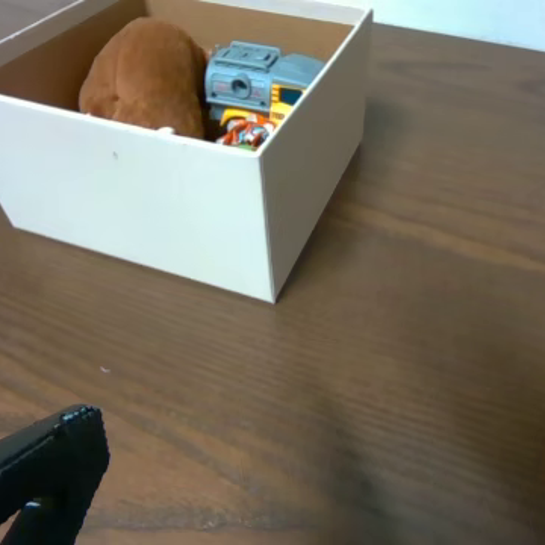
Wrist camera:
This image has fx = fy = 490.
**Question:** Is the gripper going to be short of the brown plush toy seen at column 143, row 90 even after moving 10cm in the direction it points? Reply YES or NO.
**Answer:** YES.

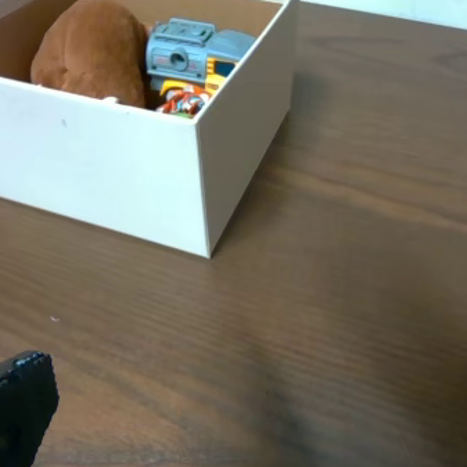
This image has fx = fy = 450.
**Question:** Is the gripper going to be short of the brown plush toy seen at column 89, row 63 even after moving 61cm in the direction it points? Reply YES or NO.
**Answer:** NO.

